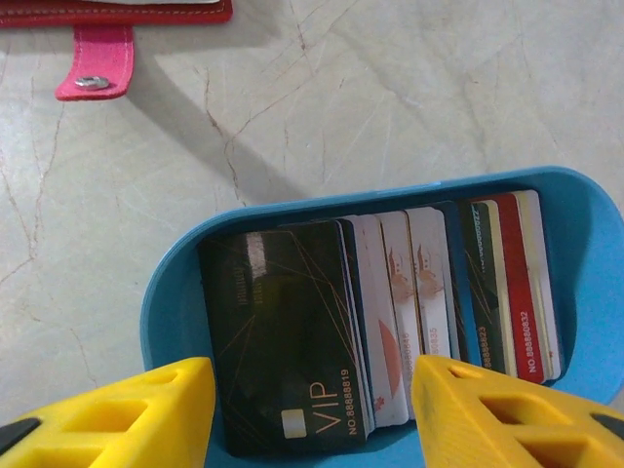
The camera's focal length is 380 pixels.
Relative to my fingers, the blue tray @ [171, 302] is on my left.
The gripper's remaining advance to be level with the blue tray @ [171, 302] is 0.04 meters.
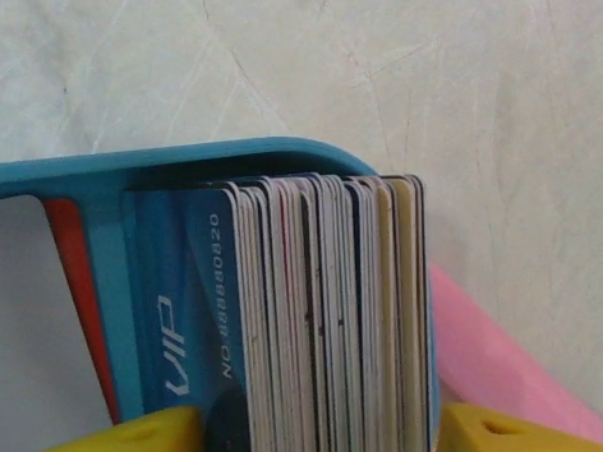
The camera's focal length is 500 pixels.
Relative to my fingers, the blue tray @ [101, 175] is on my left.
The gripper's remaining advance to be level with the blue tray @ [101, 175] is 0.04 meters.
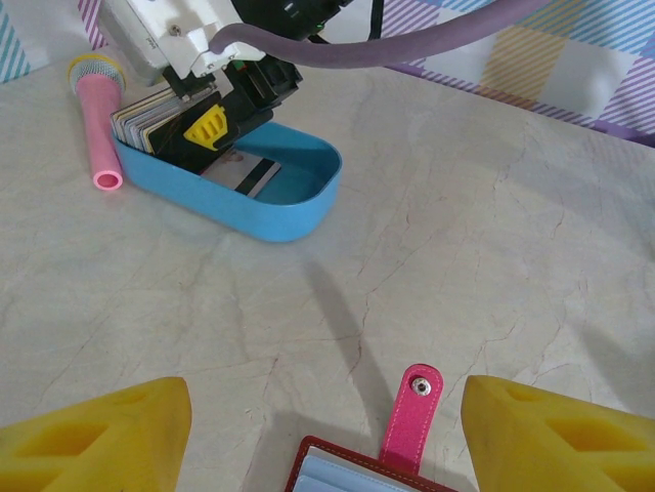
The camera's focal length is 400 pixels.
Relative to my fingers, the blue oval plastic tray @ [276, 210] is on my left.
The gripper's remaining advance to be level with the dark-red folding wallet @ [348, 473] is 0.06 meters.
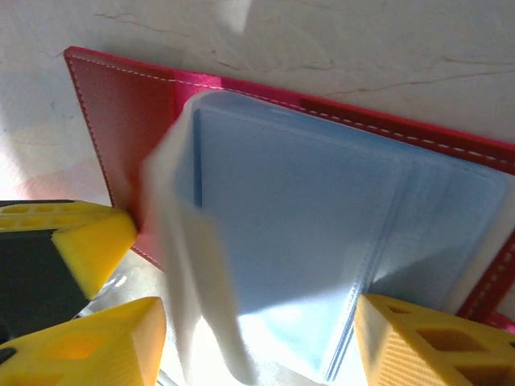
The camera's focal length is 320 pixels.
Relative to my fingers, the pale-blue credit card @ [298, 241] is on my right.
